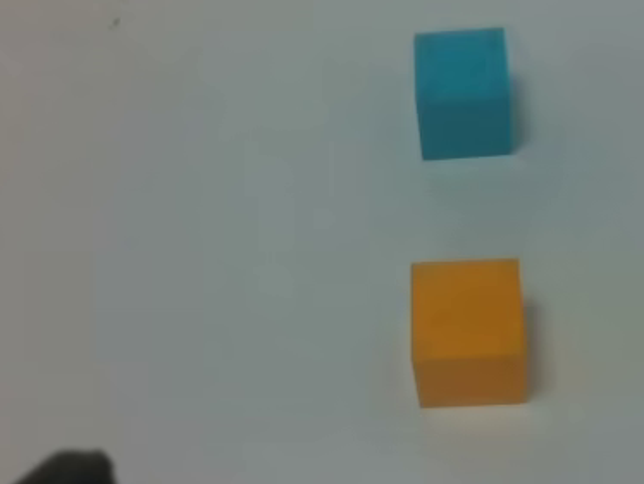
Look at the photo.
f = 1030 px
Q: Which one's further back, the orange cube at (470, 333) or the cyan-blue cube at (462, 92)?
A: the cyan-blue cube
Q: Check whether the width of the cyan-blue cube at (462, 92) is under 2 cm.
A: nope
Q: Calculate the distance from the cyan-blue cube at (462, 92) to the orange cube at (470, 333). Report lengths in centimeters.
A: approximately 11.7 cm
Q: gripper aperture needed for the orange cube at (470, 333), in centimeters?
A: approximately 3.9 cm
